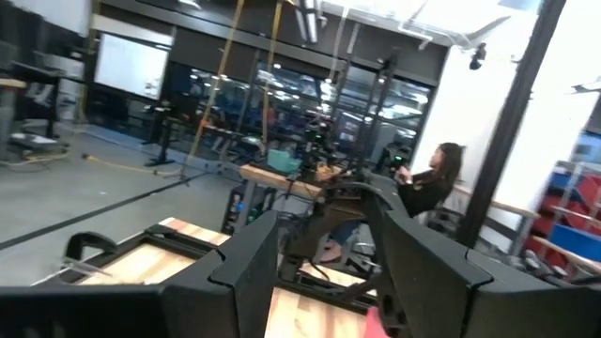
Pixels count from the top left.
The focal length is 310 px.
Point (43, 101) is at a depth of 12.0 feet.
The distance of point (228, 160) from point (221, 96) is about 3.2 feet.
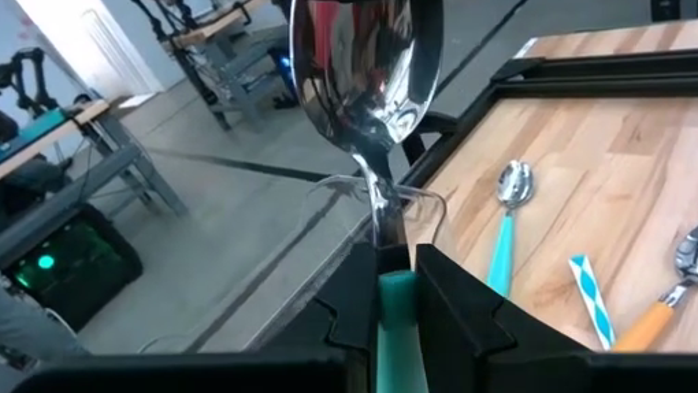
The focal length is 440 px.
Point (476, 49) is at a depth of 9.3 feet.
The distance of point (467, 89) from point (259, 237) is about 4.6 feet.
